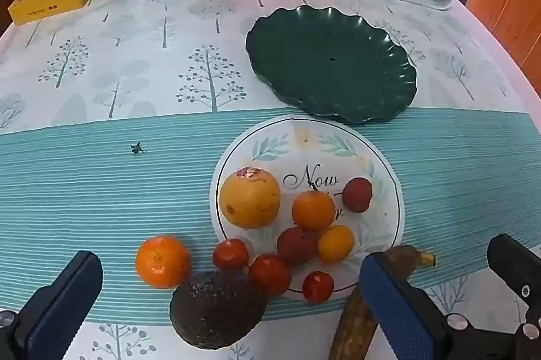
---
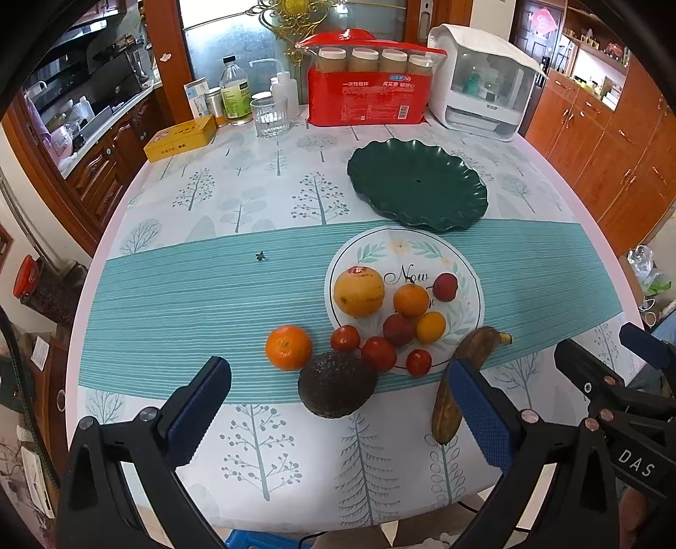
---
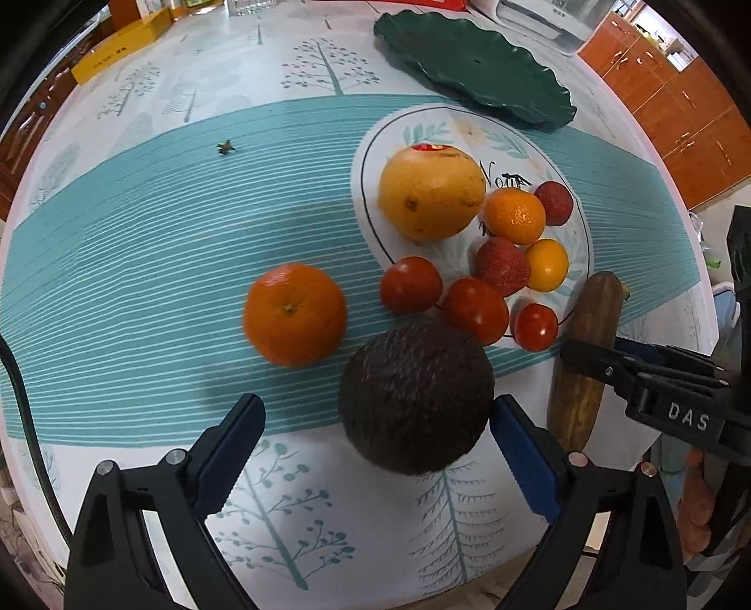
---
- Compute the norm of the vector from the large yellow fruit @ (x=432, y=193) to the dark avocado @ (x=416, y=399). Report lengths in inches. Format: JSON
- {"result_in": 3.5}
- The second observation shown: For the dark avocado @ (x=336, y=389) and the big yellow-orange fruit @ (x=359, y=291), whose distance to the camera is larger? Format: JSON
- {"result": "big yellow-orange fruit"}
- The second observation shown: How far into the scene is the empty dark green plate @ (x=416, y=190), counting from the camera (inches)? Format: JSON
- {"result_in": 15.5}
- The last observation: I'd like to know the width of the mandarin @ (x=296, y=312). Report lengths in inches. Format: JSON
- {"result_in": 1.7}
